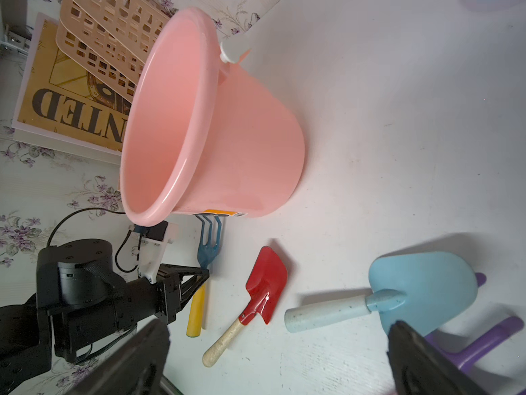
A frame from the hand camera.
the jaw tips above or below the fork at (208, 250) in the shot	below
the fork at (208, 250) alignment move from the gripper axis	13.2 cm left and 19.7 cm down
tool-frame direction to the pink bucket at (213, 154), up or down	up
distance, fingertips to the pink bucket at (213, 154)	15.6 cm
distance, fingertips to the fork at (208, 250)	38.6 cm
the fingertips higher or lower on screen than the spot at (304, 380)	higher
